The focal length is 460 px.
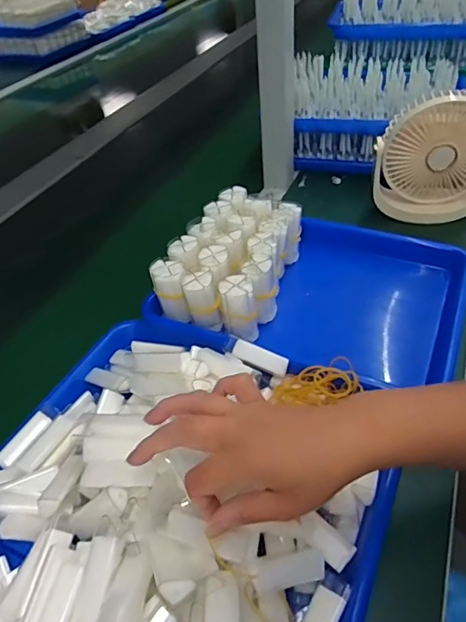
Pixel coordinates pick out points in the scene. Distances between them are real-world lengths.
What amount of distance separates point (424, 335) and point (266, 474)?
393 millimetres

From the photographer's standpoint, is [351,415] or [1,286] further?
[1,286]

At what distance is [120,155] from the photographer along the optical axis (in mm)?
1974

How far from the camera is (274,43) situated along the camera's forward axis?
0.60 m

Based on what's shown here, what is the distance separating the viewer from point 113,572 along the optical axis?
0.980 ft

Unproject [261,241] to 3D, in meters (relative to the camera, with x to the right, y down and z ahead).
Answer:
(0.033, -0.076, 0.506)

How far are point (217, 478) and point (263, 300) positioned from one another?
9.24 inches

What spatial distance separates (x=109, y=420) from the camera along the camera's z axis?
0.38m

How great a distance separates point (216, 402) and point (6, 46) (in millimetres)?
1666

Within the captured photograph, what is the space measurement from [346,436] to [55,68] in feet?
5.30

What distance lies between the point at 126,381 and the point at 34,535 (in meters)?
0.15

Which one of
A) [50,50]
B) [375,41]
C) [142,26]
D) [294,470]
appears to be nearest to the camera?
[294,470]

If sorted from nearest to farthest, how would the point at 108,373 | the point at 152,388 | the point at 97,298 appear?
the point at 152,388
the point at 108,373
the point at 97,298

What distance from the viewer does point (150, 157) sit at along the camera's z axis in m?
1.95

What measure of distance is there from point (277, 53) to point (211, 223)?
0.26 meters

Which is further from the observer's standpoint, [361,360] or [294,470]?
[361,360]

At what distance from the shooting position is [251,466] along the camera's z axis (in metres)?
0.29

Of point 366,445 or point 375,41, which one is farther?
point 375,41

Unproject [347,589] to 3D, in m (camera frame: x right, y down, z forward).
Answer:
(0.080, 0.193, 0.317)

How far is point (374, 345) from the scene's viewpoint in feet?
2.07

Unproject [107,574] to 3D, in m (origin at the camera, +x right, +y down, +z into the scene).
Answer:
(-0.080, 0.169, 0.297)

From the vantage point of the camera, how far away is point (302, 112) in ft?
2.43

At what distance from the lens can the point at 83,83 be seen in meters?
1.61
